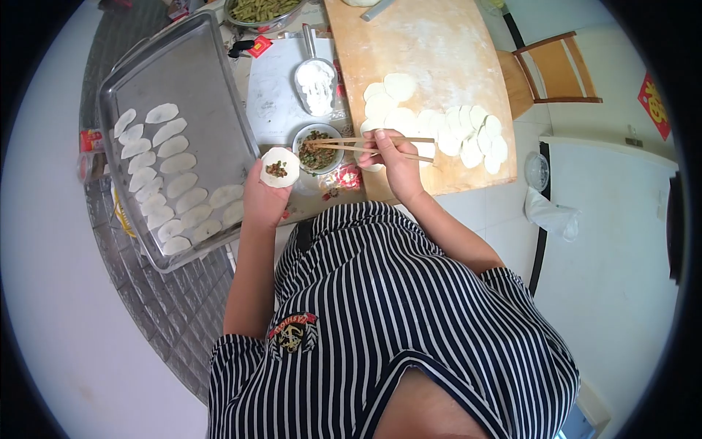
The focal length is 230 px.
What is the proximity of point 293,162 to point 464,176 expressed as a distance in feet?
1.519

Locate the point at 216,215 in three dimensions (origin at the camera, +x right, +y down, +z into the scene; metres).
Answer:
(-0.319, -0.028, 0.506)

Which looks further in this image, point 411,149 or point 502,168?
point 502,168

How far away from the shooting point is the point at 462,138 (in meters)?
0.509

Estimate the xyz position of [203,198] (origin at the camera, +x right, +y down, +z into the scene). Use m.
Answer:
(-0.344, -0.069, 0.478)

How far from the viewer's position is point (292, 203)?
564 millimetres

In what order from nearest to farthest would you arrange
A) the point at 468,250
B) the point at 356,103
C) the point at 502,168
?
the point at 468,250 → the point at 356,103 → the point at 502,168

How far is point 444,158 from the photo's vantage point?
1.711 ft

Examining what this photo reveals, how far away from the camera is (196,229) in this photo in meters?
0.491

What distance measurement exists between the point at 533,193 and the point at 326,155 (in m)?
1.963

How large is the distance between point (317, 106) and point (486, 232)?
1635 millimetres

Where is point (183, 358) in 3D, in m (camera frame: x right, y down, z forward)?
(-0.605, 0.505, 0.583)

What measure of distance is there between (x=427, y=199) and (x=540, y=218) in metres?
1.925

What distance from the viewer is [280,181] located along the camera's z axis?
41.4 cm

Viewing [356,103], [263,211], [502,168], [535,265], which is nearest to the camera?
[263,211]

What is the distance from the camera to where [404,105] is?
0.477 metres

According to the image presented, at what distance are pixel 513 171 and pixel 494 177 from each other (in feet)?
0.334

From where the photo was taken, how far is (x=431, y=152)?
0.519m

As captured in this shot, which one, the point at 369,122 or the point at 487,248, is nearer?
the point at 487,248

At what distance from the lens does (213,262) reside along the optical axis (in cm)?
108.4

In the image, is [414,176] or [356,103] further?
[356,103]

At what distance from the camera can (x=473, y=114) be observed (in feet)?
1.613

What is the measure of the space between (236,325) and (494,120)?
2.668 feet
